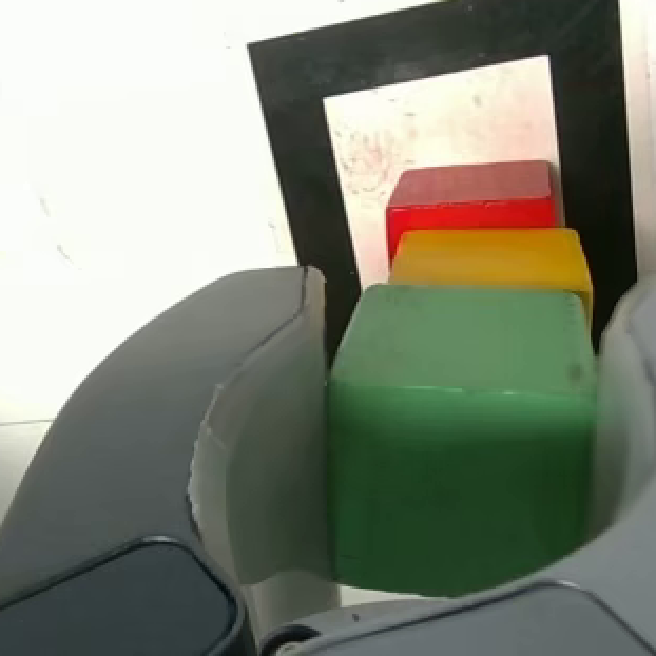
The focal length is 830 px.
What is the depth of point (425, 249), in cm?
18.1
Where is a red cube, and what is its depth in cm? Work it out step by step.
Pixel: (473, 201)
Endpoints: (386, 218), (553, 182)
Size in pixels = sqrt((553 - 386)^2 + (218 - 182)^2) = 171 px
Actual size: about 4.2 cm
Distance = focal length * actual size / size in pixels = 830 * 4.2 / 171 = 20.4 cm
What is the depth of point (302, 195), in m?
0.244
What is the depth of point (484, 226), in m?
0.196
